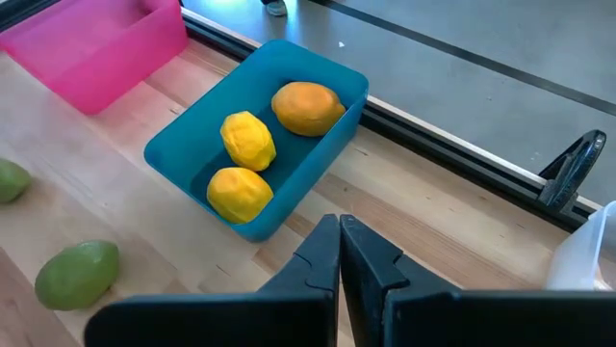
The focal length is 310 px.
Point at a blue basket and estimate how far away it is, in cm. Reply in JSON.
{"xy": [285, 194], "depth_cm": 25.2}
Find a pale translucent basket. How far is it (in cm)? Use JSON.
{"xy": [592, 255], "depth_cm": 20.8}
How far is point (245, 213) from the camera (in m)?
0.260
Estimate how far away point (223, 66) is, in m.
0.409
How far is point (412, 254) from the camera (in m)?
0.273
